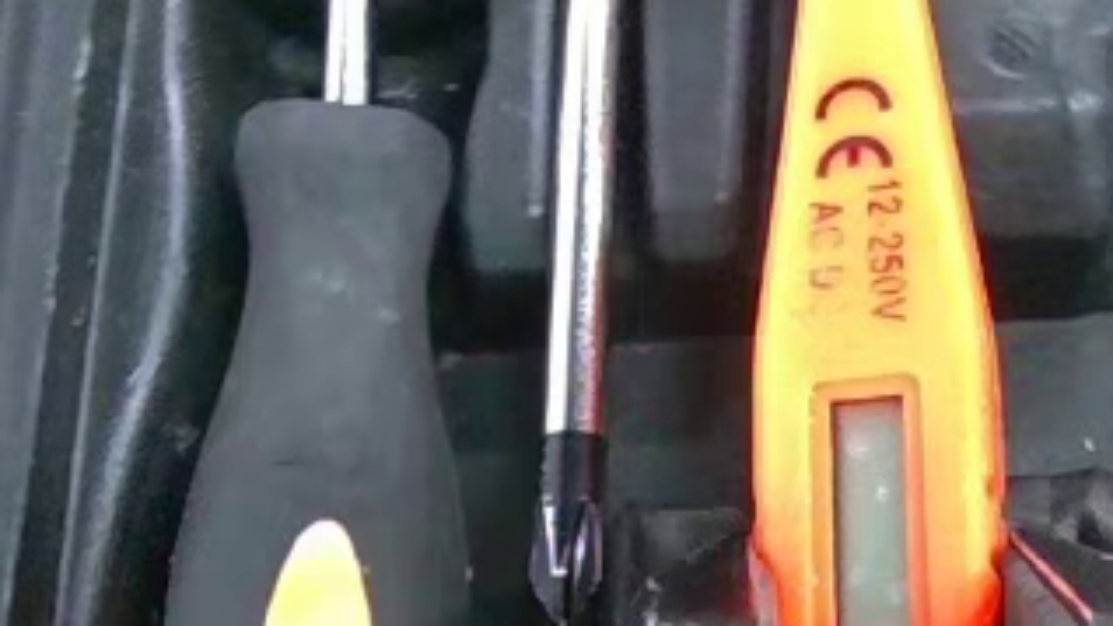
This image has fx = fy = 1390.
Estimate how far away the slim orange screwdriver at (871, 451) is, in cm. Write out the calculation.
Physical span ≈ 1.6 cm
Edges: (752, 457), (997, 445)
Span in the image = √((997 - 752)² + (457 - 445)²) = 245 px
Distance from the camera = focal length · physical span / span in the image = 1390 · 1.6 / 245 = 9.1 cm
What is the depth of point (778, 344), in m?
0.09
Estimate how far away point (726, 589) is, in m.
0.09
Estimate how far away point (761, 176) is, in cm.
11.3
